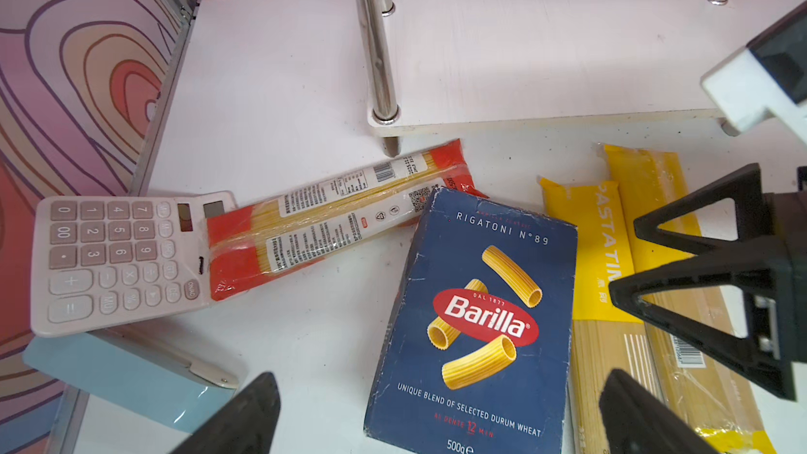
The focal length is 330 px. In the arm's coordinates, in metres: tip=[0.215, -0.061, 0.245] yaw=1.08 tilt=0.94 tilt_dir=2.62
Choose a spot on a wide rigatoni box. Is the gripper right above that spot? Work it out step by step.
Wide rigatoni box: at (475, 359)
Going straight down, the gripper lands at: (424, 391)
Gap right in the image ~ 0.040 m
Gap up in the image ~ 0.021 m
Image right, in the arm's axes = (cos(yaw), sin(yaw)) = (cos(1.08), sin(1.08)) = (0.471, 0.882)
Image up, in the arm's axes = (-sin(yaw), cos(yaw)) = (-0.882, 0.471)
Move = gap right * image right + gap up * image up = 0.040 * (0.471, 0.882) + 0.021 * (-0.882, 0.471) = (0.000, 0.045) m
New position = tip + move = (0.215, -0.061) + (0.000, 0.045) = (0.215, -0.016) m
Length of the move = sqrt(0.000**2 + 0.045**2) = 0.045 m
Lined up (within 0.02 m)? 0.045 >= 0.02, so no
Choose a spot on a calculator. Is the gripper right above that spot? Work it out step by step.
Calculator: at (119, 267)
Going straight down, the gripper lands at: (424, 391)
Gap right in the image ~ -0.270 m
Gap up in the image ~ 0.092 m
Image right, in the arm's axes = (cos(yaw), sin(yaw)) = (cos(1.08), sin(1.08)) = (0.471, 0.882)
Image up, in the arm's axes = (-sin(yaw), cos(yaw)) = (-0.882, 0.471)
Move = gap right * image right + gap up * image up = -0.270 * (0.471, 0.882) + 0.092 * (-0.882, 0.471) = (-0.208, -0.195) m
New position = tip + move = (0.215, -0.061) + (-0.208, -0.195) = (0.007, -0.256) m
Length of the move = sqrt((-0.208)**2 + (-0.195)**2) = 0.285 m
Lined up (within 0.02 m)? 0.285 >= 0.02, so no
